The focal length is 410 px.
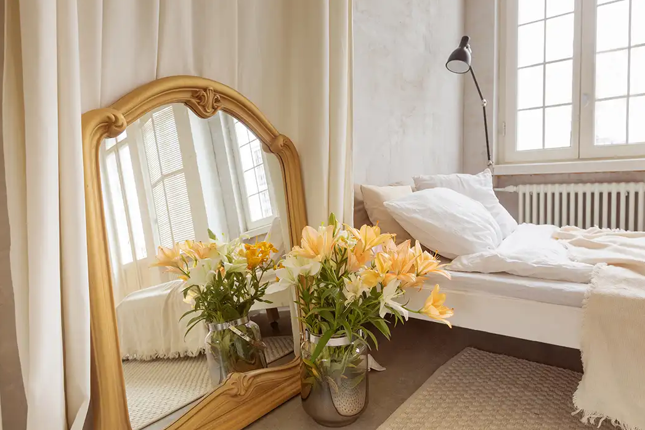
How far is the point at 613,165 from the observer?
2.66m

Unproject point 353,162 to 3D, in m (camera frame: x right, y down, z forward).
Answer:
(0.15, -0.24, 1.90)

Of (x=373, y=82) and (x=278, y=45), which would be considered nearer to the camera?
(x=278, y=45)

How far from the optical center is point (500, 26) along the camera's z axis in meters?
3.17

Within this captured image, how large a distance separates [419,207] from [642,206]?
6.36 feet

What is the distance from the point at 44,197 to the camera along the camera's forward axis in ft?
2.64

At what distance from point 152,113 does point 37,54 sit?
0.33m

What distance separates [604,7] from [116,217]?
10.9 feet

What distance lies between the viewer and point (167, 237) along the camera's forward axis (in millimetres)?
1146

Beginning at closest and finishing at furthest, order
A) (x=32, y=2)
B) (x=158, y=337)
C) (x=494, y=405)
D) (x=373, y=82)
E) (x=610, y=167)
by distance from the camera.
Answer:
(x=32, y=2) < (x=158, y=337) < (x=494, y=405) < (x=373, y=82) < (x=610, y=167)

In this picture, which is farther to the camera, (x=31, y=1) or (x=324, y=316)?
(x=324, y=316)

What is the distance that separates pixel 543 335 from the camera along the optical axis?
1.27 meters

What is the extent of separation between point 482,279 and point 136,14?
1.31 m

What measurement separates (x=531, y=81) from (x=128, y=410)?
328 cm

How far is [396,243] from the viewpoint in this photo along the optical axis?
1734 millimetres

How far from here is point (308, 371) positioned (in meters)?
1.22

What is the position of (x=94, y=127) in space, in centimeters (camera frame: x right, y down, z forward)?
(-52, -20, 95)

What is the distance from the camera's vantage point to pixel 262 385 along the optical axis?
131 centimetres

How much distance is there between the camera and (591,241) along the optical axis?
68.7 inches

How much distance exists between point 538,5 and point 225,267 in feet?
10.3

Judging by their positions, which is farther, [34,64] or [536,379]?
[536,379]

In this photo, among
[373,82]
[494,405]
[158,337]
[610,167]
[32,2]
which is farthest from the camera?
[610,167]

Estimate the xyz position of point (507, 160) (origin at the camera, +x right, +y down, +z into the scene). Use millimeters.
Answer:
(1460, -429, 3205)
